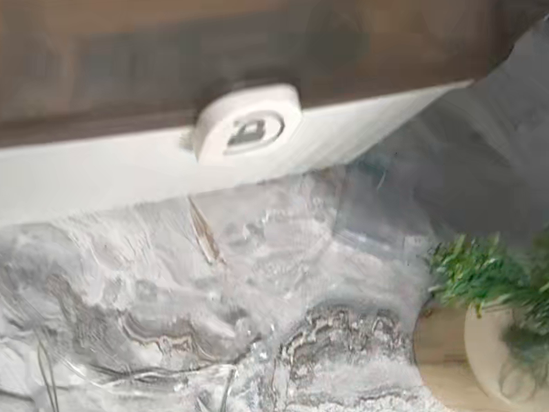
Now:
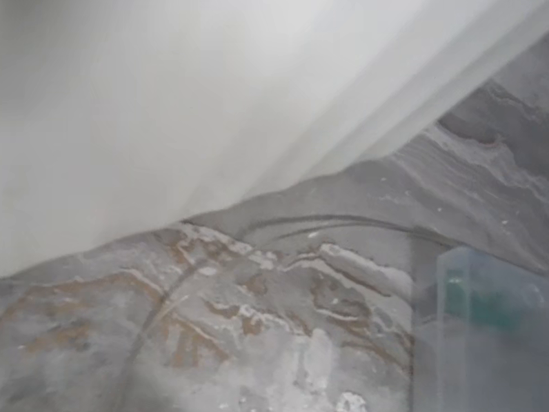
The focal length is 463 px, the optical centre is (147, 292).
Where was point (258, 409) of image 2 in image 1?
[289, 209]
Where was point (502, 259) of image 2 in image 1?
[394, 162]
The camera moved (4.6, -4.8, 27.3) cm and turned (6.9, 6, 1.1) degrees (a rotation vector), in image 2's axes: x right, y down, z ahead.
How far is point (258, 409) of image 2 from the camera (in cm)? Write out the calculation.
Match in image 1: (289, 209)
Lens distortion: small, but non-square pixels can throw off triangulation
Estimated depth ≈ 12.4 cm
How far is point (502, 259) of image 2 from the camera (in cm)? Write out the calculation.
Match in image 1: (394, 162)
Lens distortion: small, but non-square pixels can throw off triangulation
Estimated depth ≈ 16.2 cm
